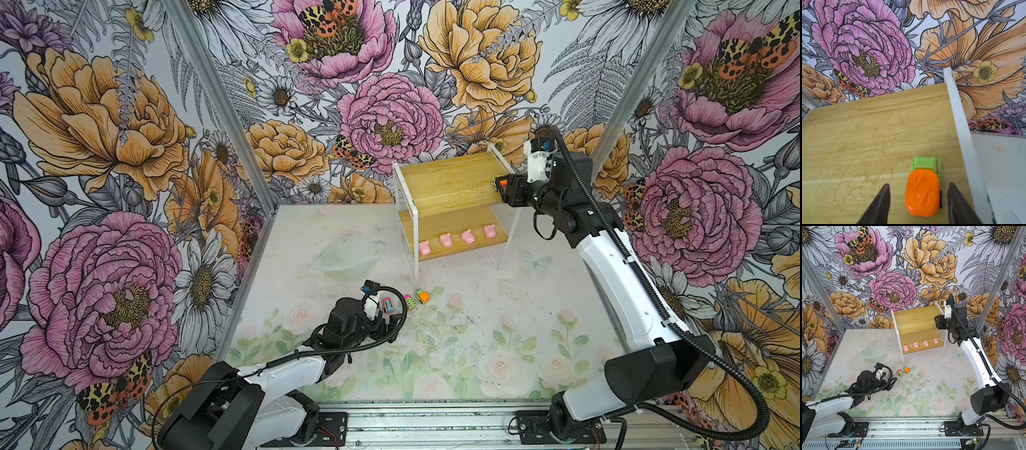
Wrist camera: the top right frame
what sideways move puts the gripper in line with the orange-and-green car @ (923,193)? Tell me briefly.
Answer: For the orange-and-green car @ (923,193): 0.4 centimeters right.
